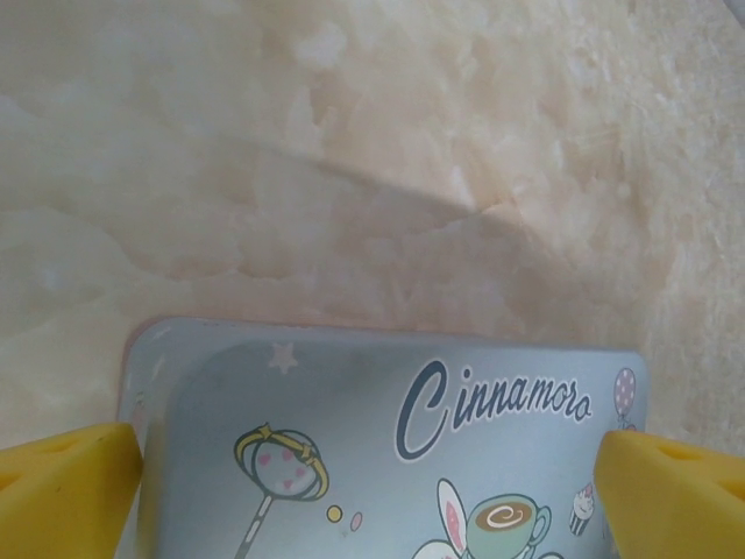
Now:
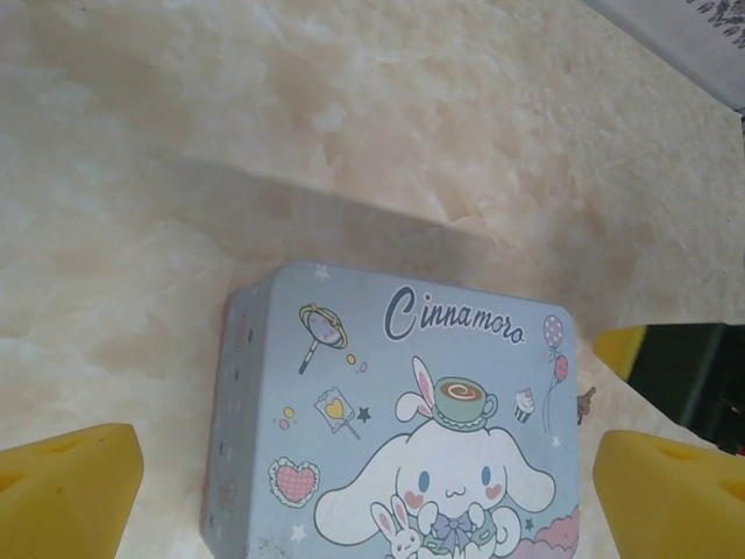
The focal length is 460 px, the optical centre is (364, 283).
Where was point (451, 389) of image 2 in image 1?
[490, 517]
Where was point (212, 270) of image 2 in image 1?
[118, 292]
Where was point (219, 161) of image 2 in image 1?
[135, 106]
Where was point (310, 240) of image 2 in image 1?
[281, 239]
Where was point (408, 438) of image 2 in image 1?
out of view
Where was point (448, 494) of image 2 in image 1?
out of view
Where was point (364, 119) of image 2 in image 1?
[373, 53]
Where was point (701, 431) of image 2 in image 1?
out of view
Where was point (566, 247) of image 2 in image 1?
[605, 245]
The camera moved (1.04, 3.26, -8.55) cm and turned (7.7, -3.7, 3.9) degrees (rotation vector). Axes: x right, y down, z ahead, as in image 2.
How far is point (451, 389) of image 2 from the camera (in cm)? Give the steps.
Same point in image 1: (490, 517)
Lens distortion: small
Without the rotation = (490, 517) rotated by (-7.7, 3.7, -3.9) degrees = (554, 596)
Shift in y = 596 - 389 = 207 px
Pixels from centre = 596 - 283 = 313 px
Depth = (focal length * move down - pixels from centre * move ahead) / shift = (460 * 3.26 - 313 * (-8.55)) / 207 = (1499.6 - (-2676.15)) / 207 = 4175.75 / 207 = 20.2 cm
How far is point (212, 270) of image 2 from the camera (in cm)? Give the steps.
Same point in image 1: (118, 292)
Lens distortion: small
Without the rotation = (118, 292) rotated by (-7.7, 3.7, -3.9) degrees = (155, 369)
Shift in y = 369 - 270 = 99 px
Pixels from centre = 369 - 283 = 86 px
Depth = (focal length * move down - pixels from centre * move ahead) / shift = (460 * 3.26 - 86 * (-8.55)) / 99 = (1499.6 - (-735.3)) / 99 = 2234.9 / 99 = 22.6 cm
